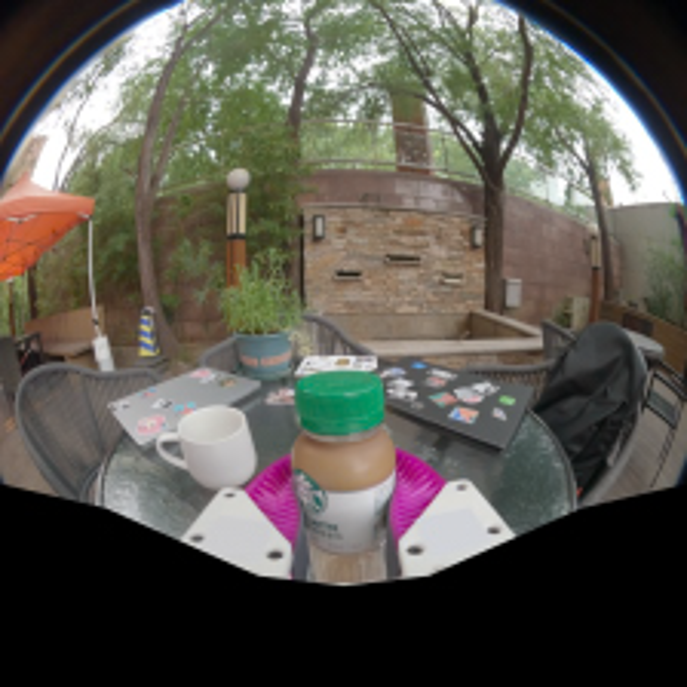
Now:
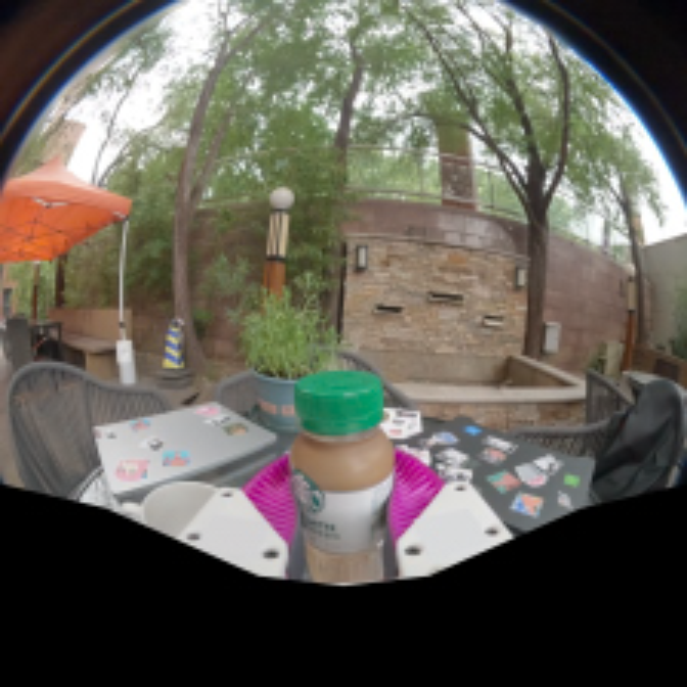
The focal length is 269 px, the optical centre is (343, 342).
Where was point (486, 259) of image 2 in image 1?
[441, 220]
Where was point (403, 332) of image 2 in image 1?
[364, 295]
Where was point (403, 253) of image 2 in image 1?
[359, 219]
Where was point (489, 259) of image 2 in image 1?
[444, 220]
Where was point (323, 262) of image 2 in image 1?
[282, 235]
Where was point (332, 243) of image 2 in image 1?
[289, 216]
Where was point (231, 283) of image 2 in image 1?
[196, 265]
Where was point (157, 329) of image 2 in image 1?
[128, 322]
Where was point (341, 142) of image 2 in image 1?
[295, 119]
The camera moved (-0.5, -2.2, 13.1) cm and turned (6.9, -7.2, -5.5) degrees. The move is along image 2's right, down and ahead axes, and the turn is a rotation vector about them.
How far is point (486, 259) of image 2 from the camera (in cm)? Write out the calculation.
Same point in image 1: (441, 220)
Lens distortion: too large to triangulate
Estimated depth ≈ 309.1 cm
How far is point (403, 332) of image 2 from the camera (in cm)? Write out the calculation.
Same point in image 1: (364, 295)
Lens distortion: small
Without the rotation = (364, 295) rotated by (-6.9, 7.2, 5.5) degrees = (401, 331)
Parallax in x = 401 - 403 = -2 px, too small to triangulate
Estimated depth ≈ 332.8 cm
